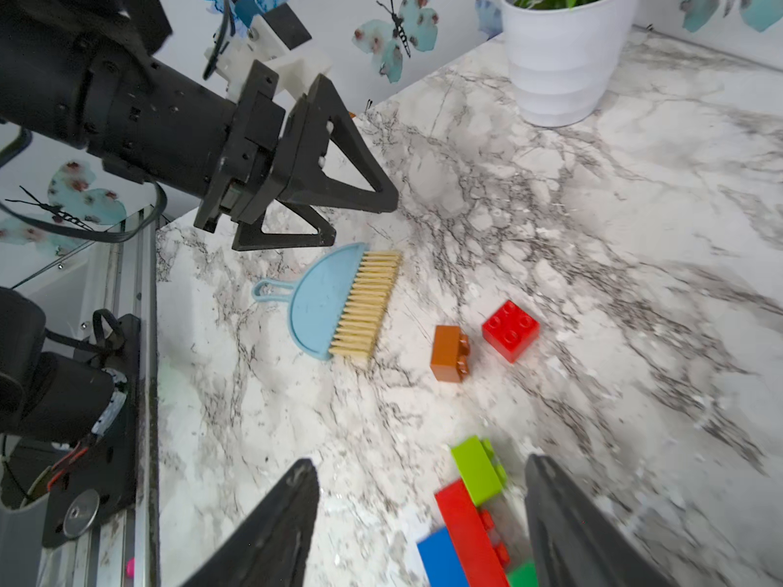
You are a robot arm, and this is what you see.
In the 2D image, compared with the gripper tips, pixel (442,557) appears lower.
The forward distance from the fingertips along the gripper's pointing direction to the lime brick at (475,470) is 6.8cm.
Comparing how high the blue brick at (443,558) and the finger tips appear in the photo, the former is lower.
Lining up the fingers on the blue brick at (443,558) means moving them 1.5cm to the right and 11.4cm down.
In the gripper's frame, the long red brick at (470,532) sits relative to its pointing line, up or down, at 10.6cm down.
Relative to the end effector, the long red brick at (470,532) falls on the right.
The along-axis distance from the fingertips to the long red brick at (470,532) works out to 4.5cm.
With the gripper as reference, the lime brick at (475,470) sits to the right.
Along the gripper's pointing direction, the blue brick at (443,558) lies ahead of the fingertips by 3.8cm.
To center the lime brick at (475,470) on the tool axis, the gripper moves 3.5cm to the right and 8.8cm down.
